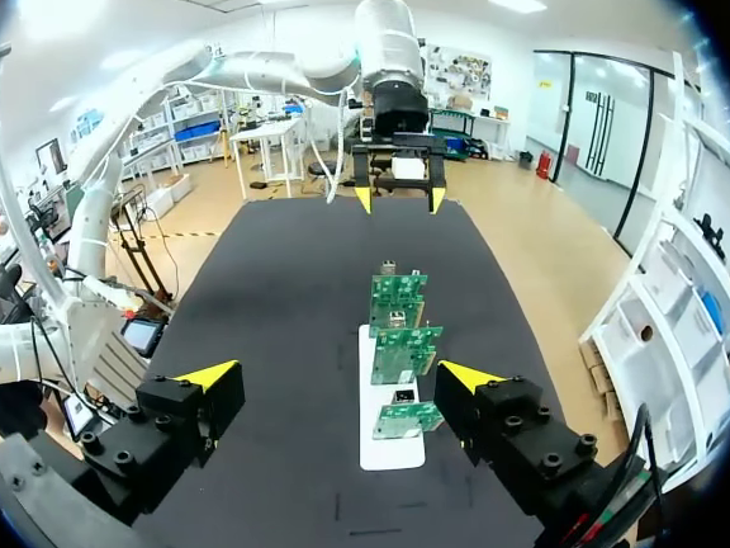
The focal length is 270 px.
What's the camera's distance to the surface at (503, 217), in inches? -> 89.9 in
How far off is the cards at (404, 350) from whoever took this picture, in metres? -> 0.271 m
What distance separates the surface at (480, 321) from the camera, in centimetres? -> 43.8 cm
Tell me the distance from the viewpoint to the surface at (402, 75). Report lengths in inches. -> 11.7 in
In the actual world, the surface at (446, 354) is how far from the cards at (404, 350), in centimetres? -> 15.3 cm
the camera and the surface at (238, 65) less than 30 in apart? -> Yes
